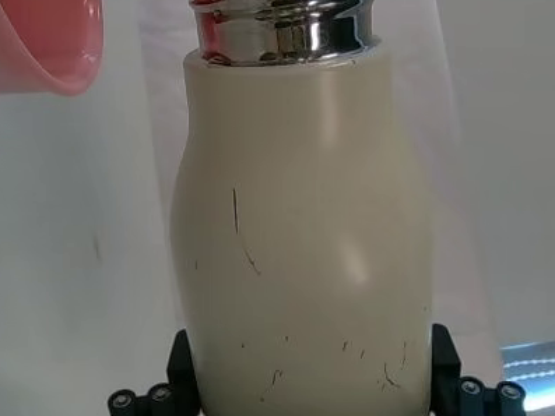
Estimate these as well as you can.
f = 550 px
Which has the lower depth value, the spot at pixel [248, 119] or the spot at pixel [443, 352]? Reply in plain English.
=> That would be the spot at pixel [248, 119].
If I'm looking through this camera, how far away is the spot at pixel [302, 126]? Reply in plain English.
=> Close to 121 millimeters.
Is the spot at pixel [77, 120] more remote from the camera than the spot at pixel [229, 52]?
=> yes
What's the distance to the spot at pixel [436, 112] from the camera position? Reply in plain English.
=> I'd estimate 562 millimeters.
